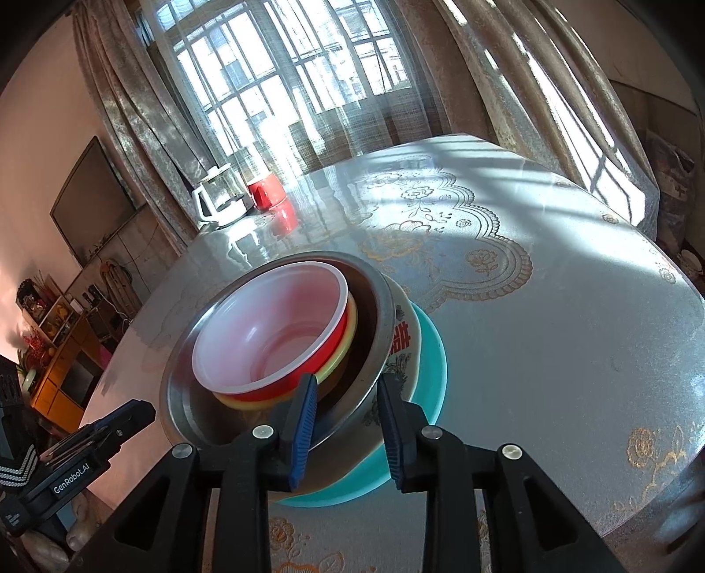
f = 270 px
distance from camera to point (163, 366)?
Depth: 32.7 centimeters.
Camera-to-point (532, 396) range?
Estimated at 14.3 centimeters.
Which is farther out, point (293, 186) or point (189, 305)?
That would be point (293, 186).
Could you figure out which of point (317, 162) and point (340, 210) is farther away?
Point (317, 162) is the more distant one.
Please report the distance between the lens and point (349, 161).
Around 78.0 centimeters.
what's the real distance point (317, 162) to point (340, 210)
Looks like 76.7 centimeters.
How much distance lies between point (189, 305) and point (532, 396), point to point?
That's roughly 50.9 centimeters.
